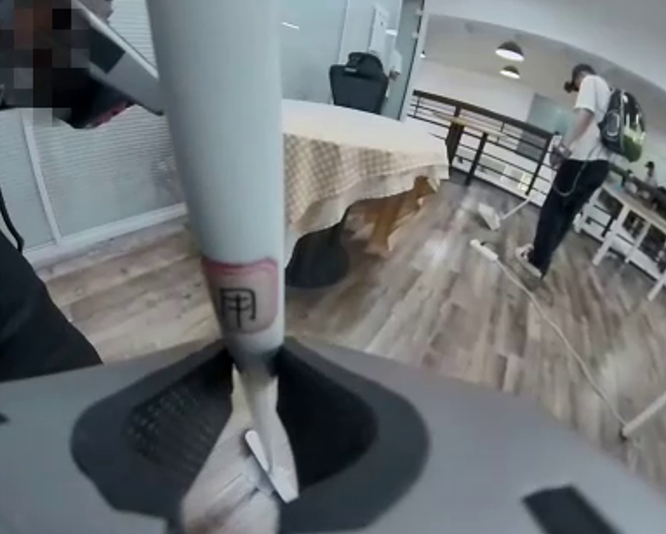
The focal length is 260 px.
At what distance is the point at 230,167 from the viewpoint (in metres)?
0.06

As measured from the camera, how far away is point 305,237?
1.17 metres

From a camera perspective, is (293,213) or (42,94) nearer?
(42,94)

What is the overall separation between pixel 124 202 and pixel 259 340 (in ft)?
4.82

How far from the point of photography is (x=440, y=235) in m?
2.04

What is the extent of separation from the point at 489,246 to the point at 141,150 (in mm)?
2516

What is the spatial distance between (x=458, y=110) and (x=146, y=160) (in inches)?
170.63

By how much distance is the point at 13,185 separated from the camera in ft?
1.77

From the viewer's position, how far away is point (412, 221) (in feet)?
6.99

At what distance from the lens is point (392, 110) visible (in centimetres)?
336.8

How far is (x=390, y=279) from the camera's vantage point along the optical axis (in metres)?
1.49

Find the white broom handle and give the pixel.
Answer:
[213,70]

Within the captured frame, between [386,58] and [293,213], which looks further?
[386,58]

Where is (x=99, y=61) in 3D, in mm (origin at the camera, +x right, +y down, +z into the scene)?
(-134, -120, 85)

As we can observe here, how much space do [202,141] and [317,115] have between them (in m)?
1.05

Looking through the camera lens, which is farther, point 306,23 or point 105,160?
point 306,23

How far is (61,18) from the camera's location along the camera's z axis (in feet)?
0.17

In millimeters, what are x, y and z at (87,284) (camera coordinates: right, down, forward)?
(-1055, 134, 855)
